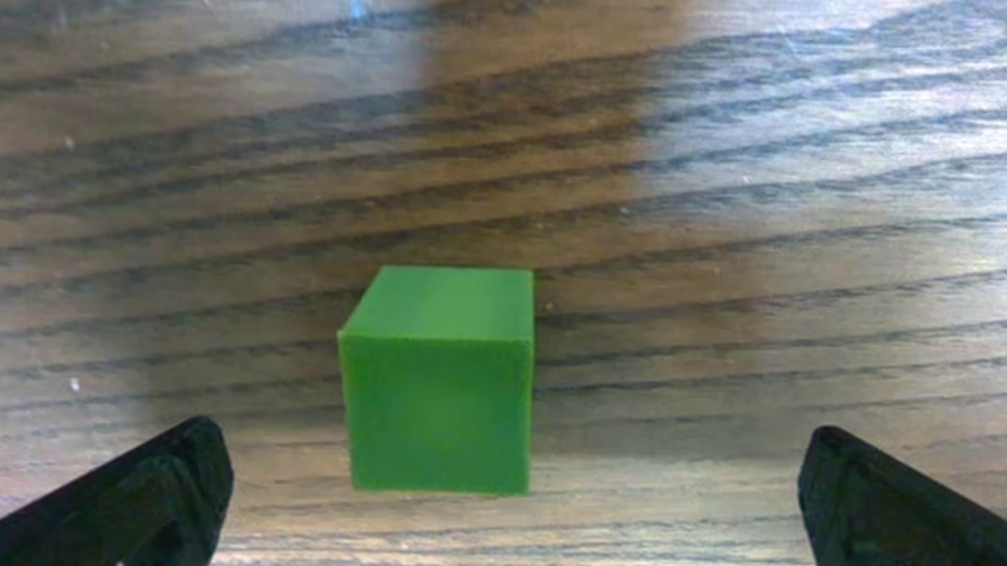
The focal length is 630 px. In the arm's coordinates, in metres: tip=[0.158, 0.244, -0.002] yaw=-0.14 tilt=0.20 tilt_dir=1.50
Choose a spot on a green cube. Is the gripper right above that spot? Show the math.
Green cube: pixel (435, 380)
Where the gripper would land: (514, 457)
Offset right in the picture ~ -0.011 m
Offset up in the picture ~ 0.019 m
Picture right, in the arm's axes = (cos(yaw), sin(yaw)) = (cos(-0.14), sin(-0.14)) = (0.990, -0.140)
Picture up, in the arm's axes = (-sin(yaw), cos(yaw)) = (0.140, 0.990)
Move = offset right * picture right + offset up * picture up = -0.011 * (0.990, -0.140) + 0.019 * (0.140, 0.990) = (-0.008, 0.020) m
Target = tip + move = (0.158, 0.244) + (-0.008, 0.020) = (0.150, 0.264) m
Length of the move = sqrt((-0.008)**2 + 0.020**2) = 0.022 m
Lined up (within 0.02 m)? 0.022 >= 0.02, so no
